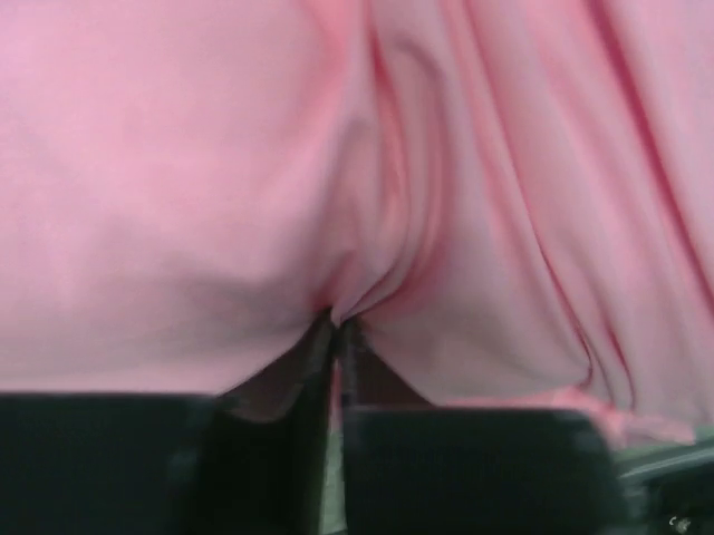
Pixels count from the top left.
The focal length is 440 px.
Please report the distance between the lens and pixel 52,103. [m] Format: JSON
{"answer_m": 0.128}
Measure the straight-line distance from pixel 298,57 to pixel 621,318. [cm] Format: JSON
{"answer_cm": 14.3}
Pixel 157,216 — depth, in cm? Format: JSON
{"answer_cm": 13.4}
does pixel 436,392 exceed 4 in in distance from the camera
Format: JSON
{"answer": true}
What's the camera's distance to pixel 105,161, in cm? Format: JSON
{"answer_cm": 13.2}
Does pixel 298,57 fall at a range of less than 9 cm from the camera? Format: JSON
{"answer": false}
